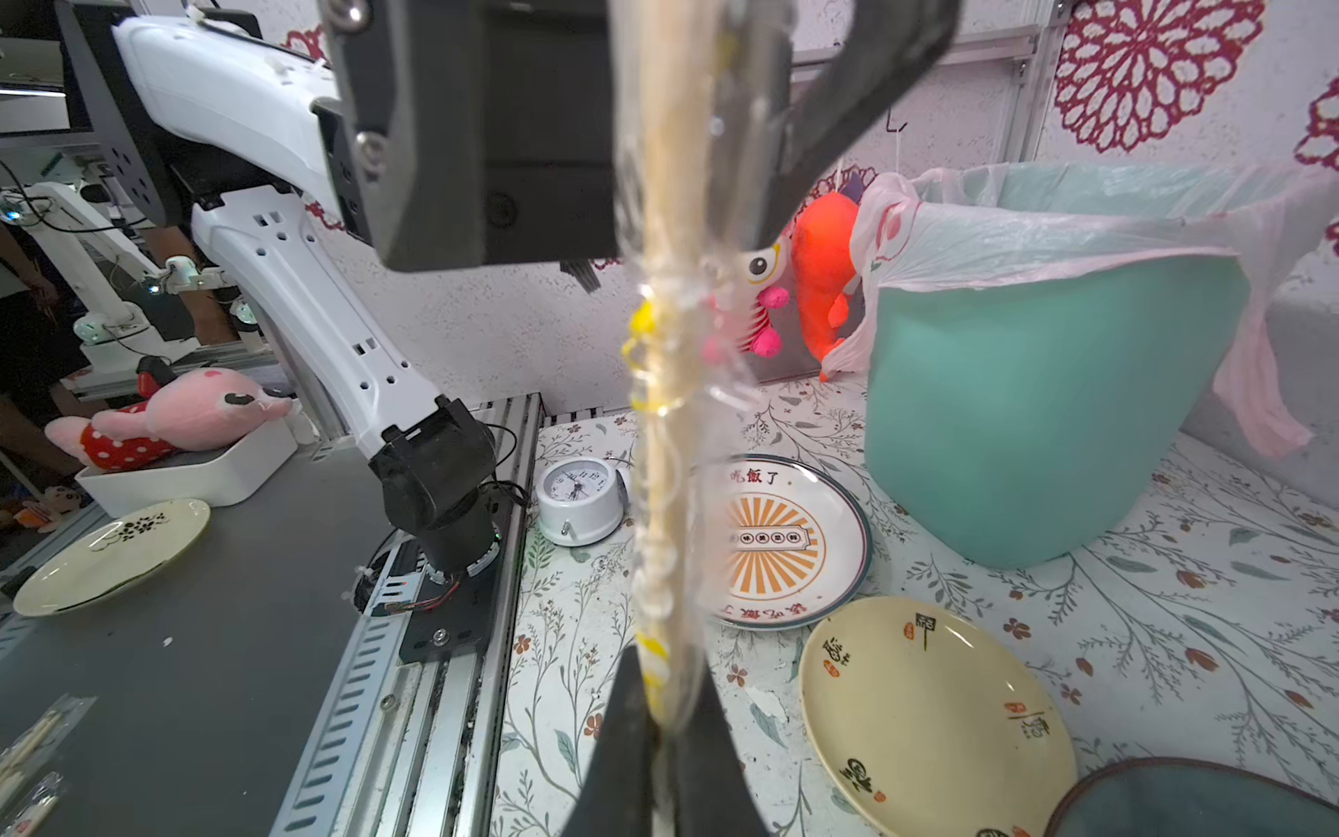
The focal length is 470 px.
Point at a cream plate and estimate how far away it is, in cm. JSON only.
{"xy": [932, 719], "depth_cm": 30.2}
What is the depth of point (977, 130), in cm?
64.3
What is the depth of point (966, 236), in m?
0.292
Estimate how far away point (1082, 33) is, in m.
0.571
